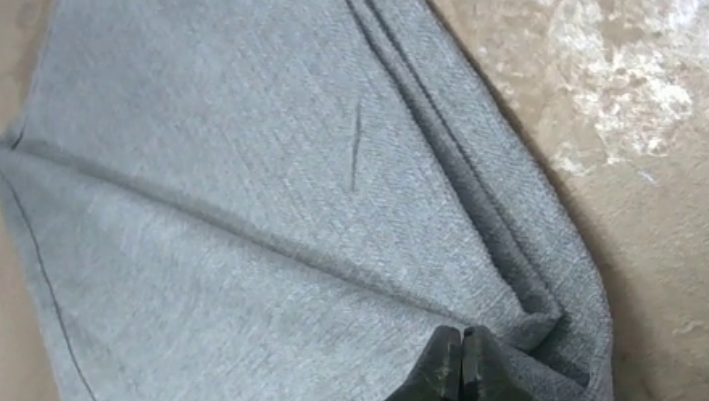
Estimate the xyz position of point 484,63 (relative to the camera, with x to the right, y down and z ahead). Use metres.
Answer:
(0.030, -0.031, 0.161)

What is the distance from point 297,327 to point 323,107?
65 millimetres

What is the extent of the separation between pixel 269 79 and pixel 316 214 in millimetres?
46

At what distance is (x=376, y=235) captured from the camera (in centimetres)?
18.6

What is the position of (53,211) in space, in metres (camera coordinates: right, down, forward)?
(-0.136, 0.006, 0.347)

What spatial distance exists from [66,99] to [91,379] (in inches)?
4.92

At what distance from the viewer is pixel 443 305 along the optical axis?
0.17m

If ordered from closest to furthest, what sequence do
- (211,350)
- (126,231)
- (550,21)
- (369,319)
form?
1. (550,21)
2. (369,319)
3. (211,350)
4. (126,231)

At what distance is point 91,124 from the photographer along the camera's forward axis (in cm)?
32.1

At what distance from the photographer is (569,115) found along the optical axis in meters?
0.14

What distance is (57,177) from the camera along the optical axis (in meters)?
0.34

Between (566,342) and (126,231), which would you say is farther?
(126,231)

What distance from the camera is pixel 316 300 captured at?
0.659ft

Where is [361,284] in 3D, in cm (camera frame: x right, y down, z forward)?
(0.2, 2.3, 19.2)

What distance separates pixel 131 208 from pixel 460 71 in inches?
6.65

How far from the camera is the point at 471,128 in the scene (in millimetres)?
162

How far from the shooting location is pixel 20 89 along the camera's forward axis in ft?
1.28

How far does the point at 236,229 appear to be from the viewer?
9.42 inches

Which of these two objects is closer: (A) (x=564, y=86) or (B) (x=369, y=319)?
(A) (x=564, y=86)

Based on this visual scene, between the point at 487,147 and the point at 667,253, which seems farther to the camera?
the point at 487,147

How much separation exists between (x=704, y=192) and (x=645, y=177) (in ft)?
0.04

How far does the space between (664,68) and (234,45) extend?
14.6cm

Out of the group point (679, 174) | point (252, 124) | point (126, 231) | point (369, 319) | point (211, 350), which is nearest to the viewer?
point (679, 174)
